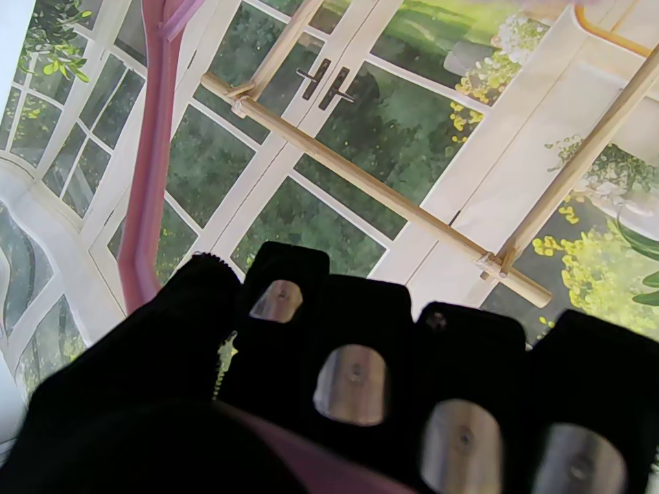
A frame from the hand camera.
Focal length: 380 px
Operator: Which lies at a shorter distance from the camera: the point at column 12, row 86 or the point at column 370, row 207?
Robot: The point at column 370, row 207.
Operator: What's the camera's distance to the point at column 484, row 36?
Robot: 0.52 m.
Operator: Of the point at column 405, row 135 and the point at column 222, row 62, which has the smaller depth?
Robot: The point at column 405, row 135.
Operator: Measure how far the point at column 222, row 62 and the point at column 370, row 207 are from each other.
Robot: 0.45 m.
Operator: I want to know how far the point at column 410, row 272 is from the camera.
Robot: 0.51 m.
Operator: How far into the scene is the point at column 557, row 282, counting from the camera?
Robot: 0.45 m.
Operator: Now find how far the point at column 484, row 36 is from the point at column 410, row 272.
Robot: 0.34 m.
